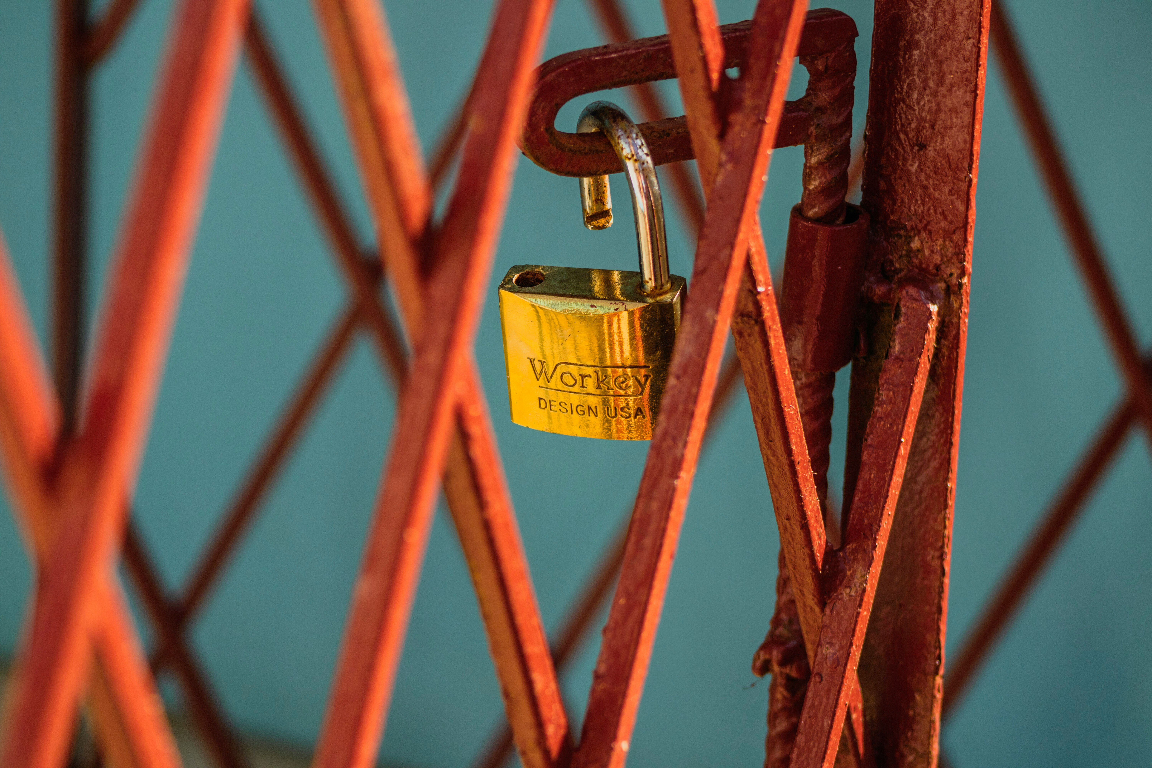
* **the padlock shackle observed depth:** 40.4 cm
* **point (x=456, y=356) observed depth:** 30.4 cm
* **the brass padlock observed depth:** 46.1 cm
